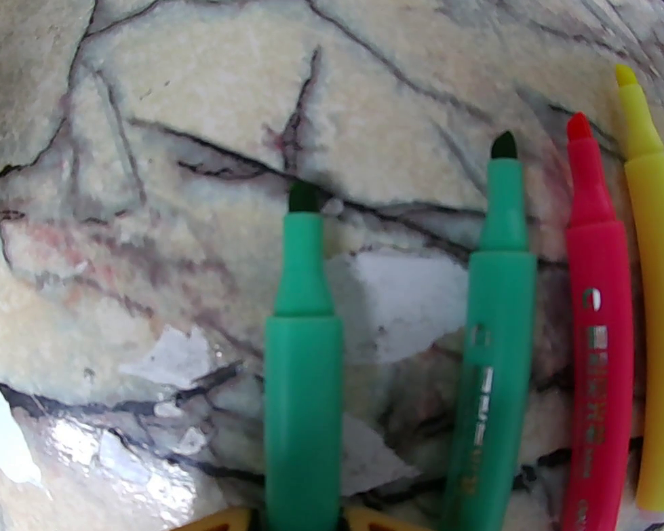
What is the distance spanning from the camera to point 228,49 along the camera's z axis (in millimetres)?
99

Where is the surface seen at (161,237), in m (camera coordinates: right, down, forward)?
(-0.038, -0.006, 0.096)

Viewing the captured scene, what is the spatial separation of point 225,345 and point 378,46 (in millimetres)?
77

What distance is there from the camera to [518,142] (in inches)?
3.87

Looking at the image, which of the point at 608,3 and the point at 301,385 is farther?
the point at 608,3

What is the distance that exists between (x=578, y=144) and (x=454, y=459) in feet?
0.241

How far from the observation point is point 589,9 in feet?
0.332

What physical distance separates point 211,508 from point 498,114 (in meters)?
0.115

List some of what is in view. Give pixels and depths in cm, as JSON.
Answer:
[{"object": "uncapped green pen", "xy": [304, 388], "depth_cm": 8.0}]

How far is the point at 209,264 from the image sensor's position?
96mm

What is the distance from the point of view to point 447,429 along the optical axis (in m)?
0.095

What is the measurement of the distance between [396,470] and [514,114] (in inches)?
3.43

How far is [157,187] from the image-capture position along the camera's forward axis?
3.81 inches

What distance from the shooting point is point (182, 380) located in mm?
95

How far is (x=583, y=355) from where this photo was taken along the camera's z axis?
8.7 cm

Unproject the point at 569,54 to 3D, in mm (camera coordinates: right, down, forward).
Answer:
(65, -57, 100)
